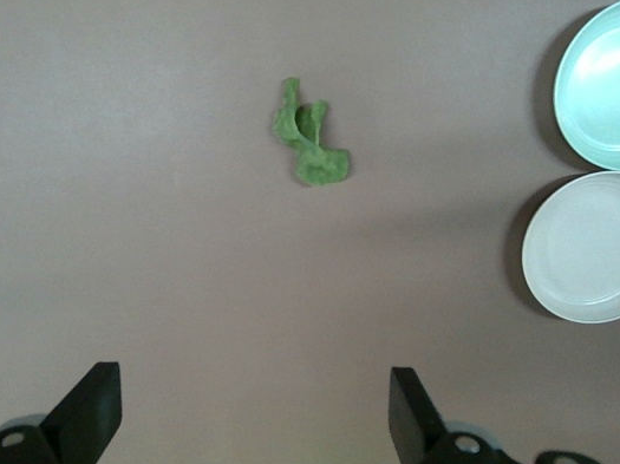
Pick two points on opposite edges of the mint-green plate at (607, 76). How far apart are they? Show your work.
Real size ≈ 18.1 cm
Edge pixels: (606, 8), (606, 168)
Size in the image = 168 - 8 = 160 px
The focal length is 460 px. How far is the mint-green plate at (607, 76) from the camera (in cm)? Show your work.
Distance from the camera = focal length · real size / size in the image = 460 · 18.1 / 160 = 52.0 cm
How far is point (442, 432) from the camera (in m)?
0.114
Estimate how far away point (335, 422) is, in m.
0.643
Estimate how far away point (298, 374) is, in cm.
62.8
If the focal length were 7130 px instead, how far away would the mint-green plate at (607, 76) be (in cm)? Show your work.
Distance from the camera = focal length · real size / size in the image = 7130 · 18.1 / 160 = 806.6 cm
